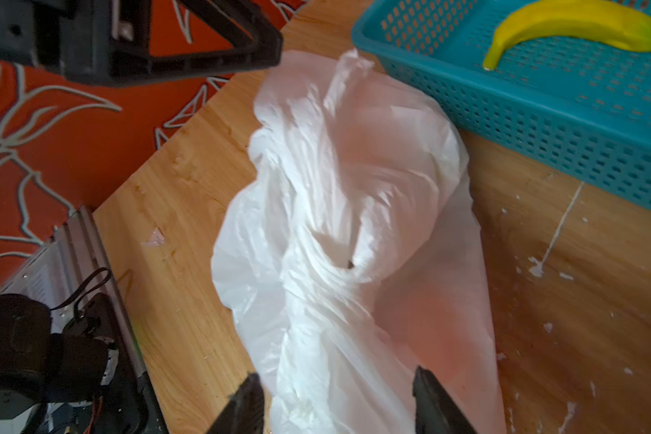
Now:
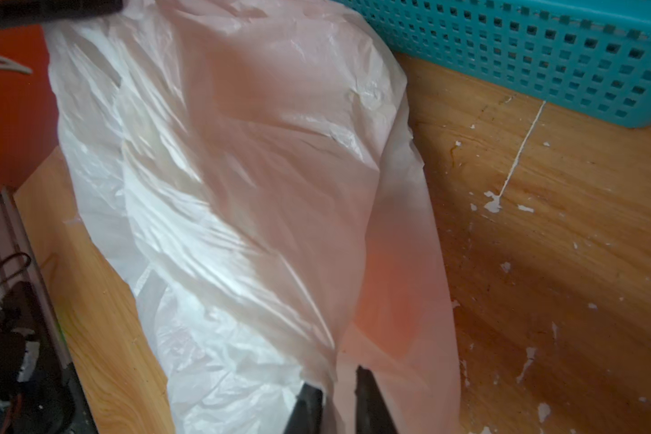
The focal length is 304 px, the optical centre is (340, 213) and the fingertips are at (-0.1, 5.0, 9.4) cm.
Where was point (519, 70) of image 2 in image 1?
[562, 157]
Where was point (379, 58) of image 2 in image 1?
[453, 138]
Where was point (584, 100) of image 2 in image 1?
[620, 188]
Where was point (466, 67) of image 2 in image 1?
[513, 145]
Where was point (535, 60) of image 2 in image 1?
[577, 153]
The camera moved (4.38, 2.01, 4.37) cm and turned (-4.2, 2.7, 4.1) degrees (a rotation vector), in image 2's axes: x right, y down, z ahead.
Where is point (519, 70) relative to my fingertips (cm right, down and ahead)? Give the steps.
Match in image 1: (562, 157)
Lens distortion: small, but non-square pixels can throw off triangulation
Depth ≈ 22.0 cm
Right of the camera ≈ 13.0 cm
Down from the camera ≈ -9.7 cm
Offset = (right, down, depth) − fingertips = (13.0, -9.7, 22.0) − (-0.1, 5.0, 9.4) = (13.1, -14.7, 12.6) cm
Would closing now pinch that exact spot? no
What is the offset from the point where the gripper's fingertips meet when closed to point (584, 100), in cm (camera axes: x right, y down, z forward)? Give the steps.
Match in image 1: (620, 188)
Lens distortion: small, but non-square pixels can throw off triangulation
Depth ≈ 21.3 cm
Right of the camera ≈ 17.2 cm
Down from the camera ≈ -7.4 cm
Offset = (right, down, depth) − fingertips = (17.2, -7.4, 21.3) − (-0.1, 5.0, 9.4) = (17.3, -12.4, 11.9) cm
Would closing now pinch that exact spot? no
